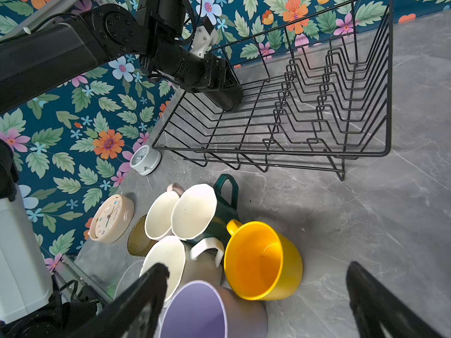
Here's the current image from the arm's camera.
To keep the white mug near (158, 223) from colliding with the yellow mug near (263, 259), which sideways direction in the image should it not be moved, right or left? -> right
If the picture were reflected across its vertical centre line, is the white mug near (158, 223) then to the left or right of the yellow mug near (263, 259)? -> right
